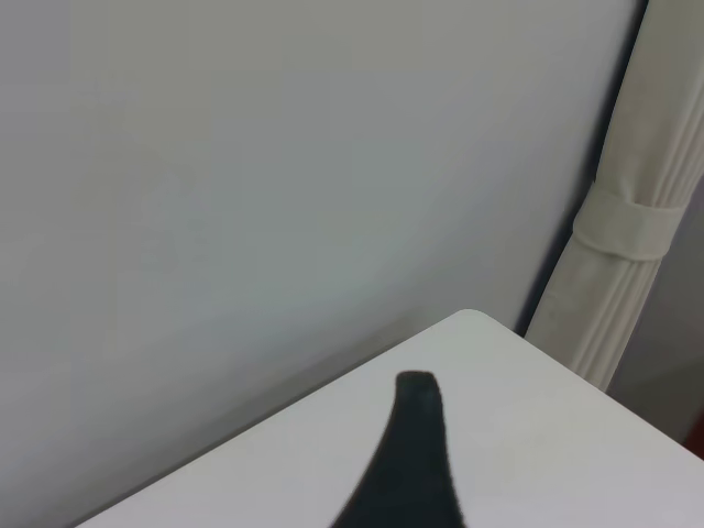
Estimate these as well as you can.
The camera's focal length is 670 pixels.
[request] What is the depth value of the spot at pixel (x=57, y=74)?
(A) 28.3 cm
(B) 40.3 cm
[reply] (B) 40.3 cm
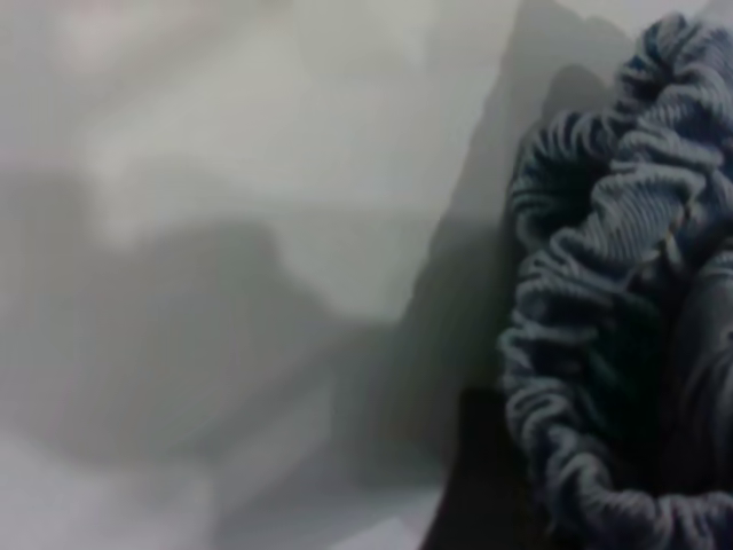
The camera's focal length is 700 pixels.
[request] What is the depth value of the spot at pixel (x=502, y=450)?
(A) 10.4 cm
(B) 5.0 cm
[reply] (A) 10.4 cm
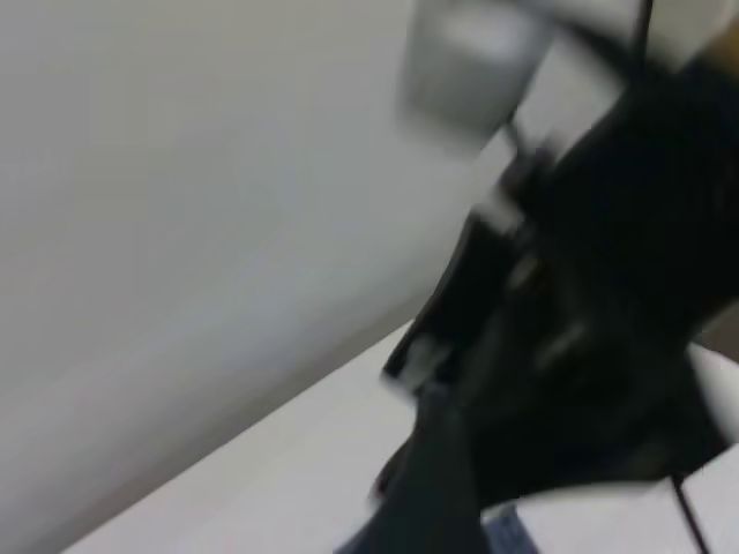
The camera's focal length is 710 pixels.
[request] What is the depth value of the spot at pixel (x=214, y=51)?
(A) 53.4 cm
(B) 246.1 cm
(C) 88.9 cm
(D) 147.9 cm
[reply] (A) 53.4 cm
